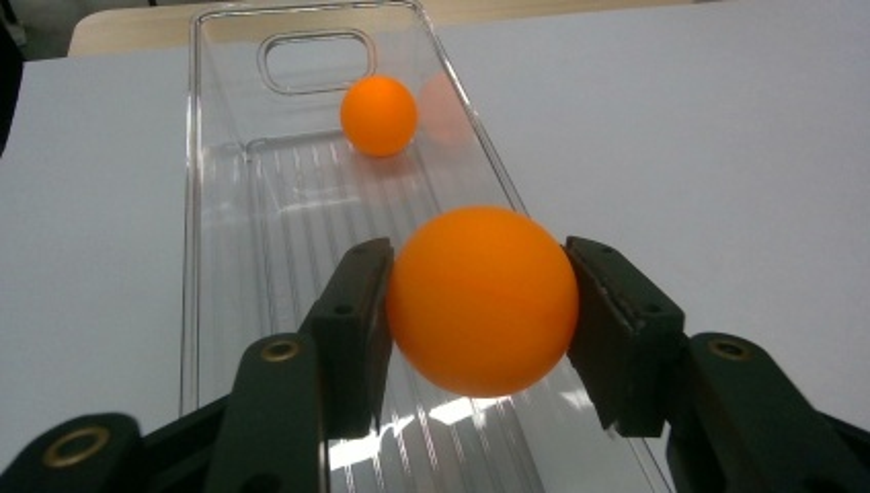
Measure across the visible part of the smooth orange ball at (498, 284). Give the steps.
Actual span: about 3.3 cm
Opposite edges: (416, 367), (548, 235)
Span in the image = sqrt((548 - 416)^2 + (367 - 235)^2) = 187 px
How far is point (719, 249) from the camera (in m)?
0.232
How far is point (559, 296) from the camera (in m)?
0.074
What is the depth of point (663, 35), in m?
0.348
